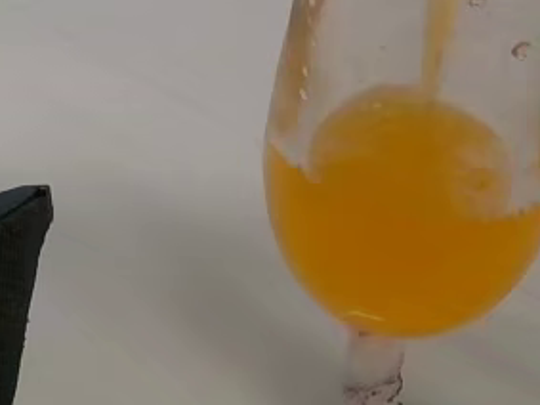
Is the spot at [426, 73] set back farther from the camera than the spot at [119, 333]? True or false? False.
Between the spot at [98, 371] and the spot at [441, 16], what's closest to the camera? Reply in plain English. The spot at [441, 16] is nearer.
Based on this photo, what's the distance between the spot at [119, 333] and the spot at [426, 73]? Roughly is fine. Reply in plain English. Estimated: 20 centimetres.
Is the spot at [394, 128] nearer to the camera than the spot at [170, 373], or the other way round? Reply in plain English. Going with the spot at [394, 128].
I'd like the distance from the camera to the spot at [376, 176]. Roughly is fine. Reply in plain English. It's 17 centimetres away.
Using depth, how far is the spot at [98, 371] from the spot at [376, 176]? Roughly is fine. Reply in plain English. The distance is about 17 centimetres.
